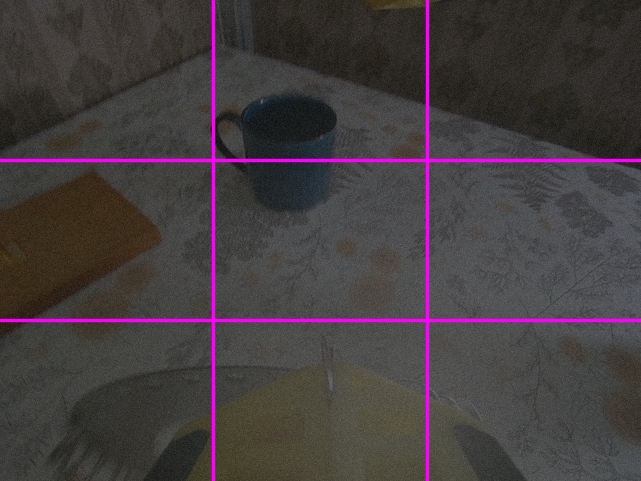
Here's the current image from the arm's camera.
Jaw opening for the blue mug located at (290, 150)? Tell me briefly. That'd be about 0.12 meters.
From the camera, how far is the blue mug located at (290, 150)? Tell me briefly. Depth: 0.33 meters.
